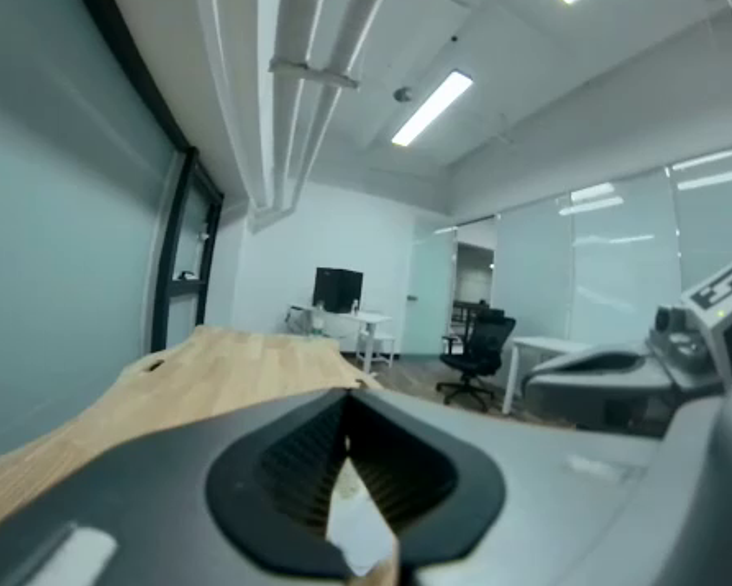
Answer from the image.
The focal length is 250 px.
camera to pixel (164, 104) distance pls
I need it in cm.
72.5 centimetres
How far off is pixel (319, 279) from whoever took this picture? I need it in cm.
286.0 centimetres
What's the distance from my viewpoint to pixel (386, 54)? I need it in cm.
188.6 centimetres
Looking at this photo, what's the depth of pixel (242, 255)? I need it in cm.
225.4 centimetres
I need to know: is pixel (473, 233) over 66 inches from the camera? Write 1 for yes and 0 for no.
1
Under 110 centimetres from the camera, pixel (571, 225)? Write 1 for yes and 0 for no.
0
